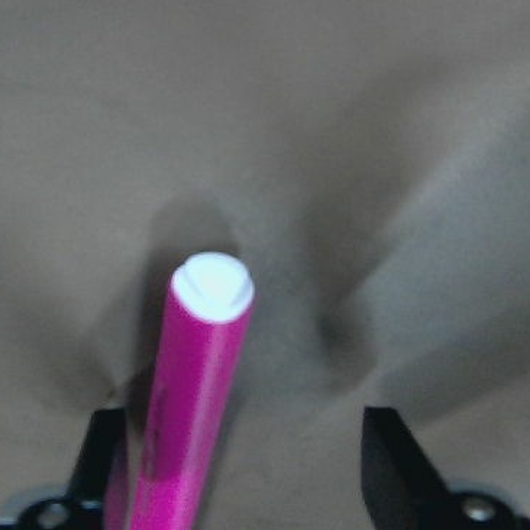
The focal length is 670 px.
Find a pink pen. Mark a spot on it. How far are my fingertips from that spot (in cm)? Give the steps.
Where the fingertips would meet: at (244, 450), depth ≈ 16.0 cm
Pink pen: at (209, 303), depth ≈ 11.9 cm
Ahead = object depth - fingertip depth = 11.9 - 16.0 = -4.1 cm
Right of the fingertips ≈ -0.9 cm
Down from the fingertips ≈ -4.1 cm
Distance = sqrt(ahead^2 + right^2 + down^2) = sqrt((-4.1)^2 + (-0.9)^2 + (-4.1)^2) = 5.9 cm
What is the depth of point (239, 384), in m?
0.15
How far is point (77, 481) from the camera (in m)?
0.12
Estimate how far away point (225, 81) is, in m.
0.11
